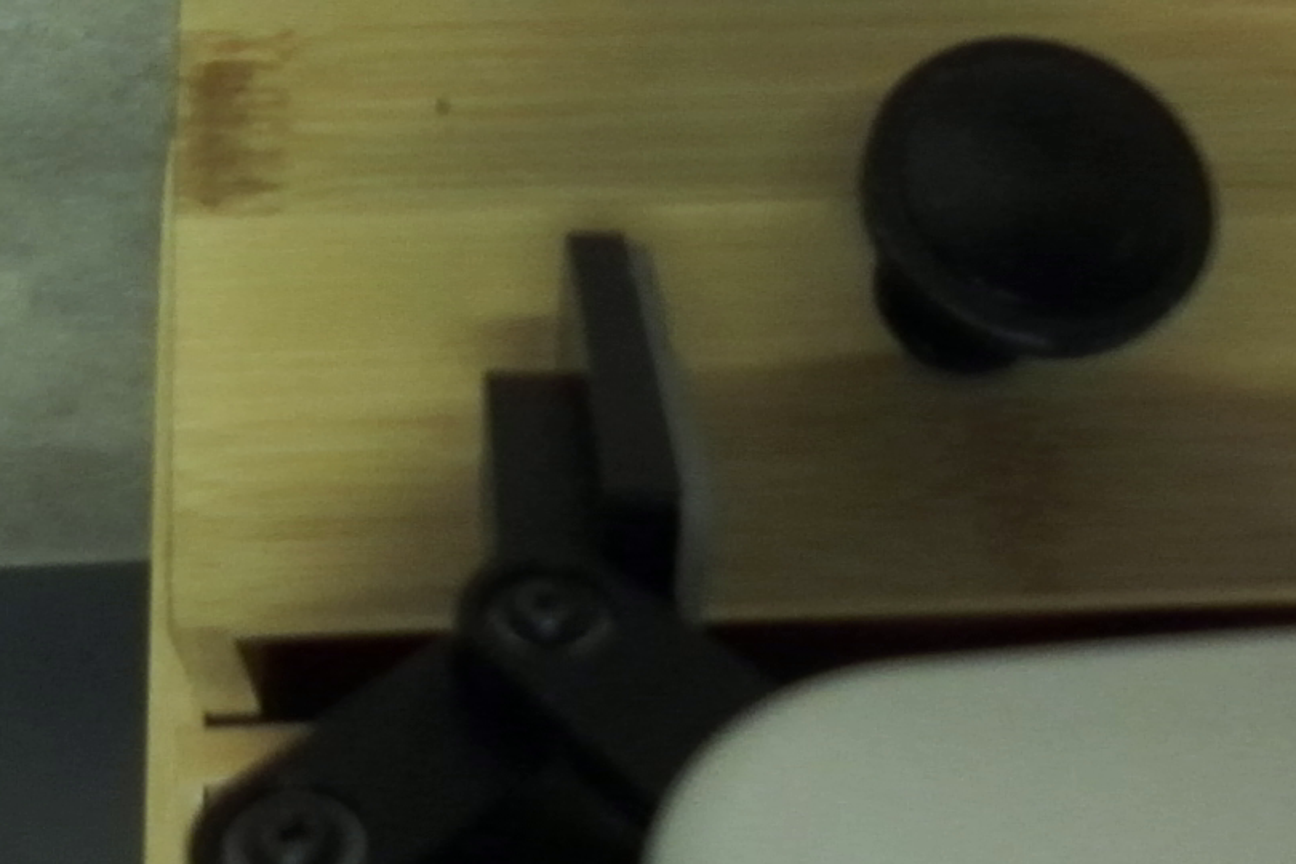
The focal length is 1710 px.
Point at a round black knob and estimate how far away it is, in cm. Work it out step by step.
Pixel: (1042, 207)
Edges: (865, 224), (1205, 171)
Apparent size = √((1205 - 865)² + (224 - 171)²) = 344 px
Actual size ≈ 3.1 cm
Distance = focal length · actual size / apparent size = 1710 · 3.1 / 344 = 15.4 cm
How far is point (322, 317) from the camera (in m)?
0.17
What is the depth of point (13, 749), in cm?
43.2
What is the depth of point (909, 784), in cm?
7.5
